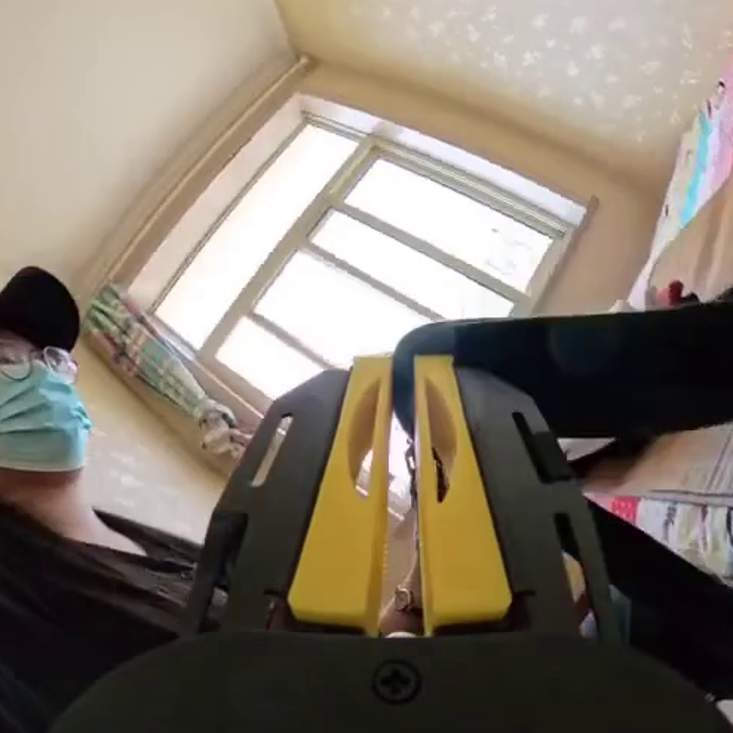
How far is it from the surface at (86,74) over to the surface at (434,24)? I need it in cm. 191 cm
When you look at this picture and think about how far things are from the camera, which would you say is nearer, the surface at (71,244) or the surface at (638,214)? the surface at (638,214)
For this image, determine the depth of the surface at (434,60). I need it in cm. 193 cm
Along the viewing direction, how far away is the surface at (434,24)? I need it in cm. 170 cm
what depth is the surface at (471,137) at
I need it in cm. 210 cm
